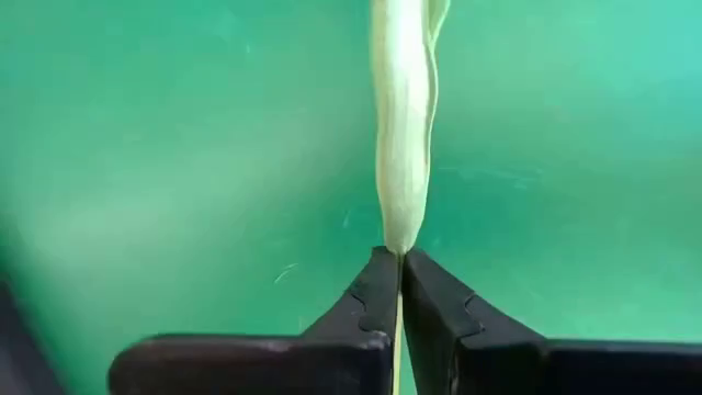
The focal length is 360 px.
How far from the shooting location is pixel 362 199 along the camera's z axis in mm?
156

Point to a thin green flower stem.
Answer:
[405,131]

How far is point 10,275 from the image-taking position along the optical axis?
166 mm

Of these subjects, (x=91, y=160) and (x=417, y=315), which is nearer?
(x=417, y=315)

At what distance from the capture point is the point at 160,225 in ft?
0.527

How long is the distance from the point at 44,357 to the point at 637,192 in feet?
0.933

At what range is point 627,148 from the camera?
15.0cm

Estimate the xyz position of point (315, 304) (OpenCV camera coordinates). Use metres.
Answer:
(-0.018, 0.048, 0.163)

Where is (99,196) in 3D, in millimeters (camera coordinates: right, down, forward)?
(-116, -2, 160)

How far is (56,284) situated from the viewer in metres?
0.166

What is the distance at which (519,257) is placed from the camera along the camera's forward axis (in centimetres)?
15.8

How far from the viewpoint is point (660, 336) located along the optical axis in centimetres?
16.0

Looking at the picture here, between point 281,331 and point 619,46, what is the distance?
0.626ft

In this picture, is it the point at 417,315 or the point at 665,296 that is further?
the point at 665,296

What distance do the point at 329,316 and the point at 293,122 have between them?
0.106m

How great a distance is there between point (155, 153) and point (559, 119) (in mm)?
176

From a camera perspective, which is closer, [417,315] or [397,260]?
[417,315]

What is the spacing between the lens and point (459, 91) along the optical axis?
0.488 feet
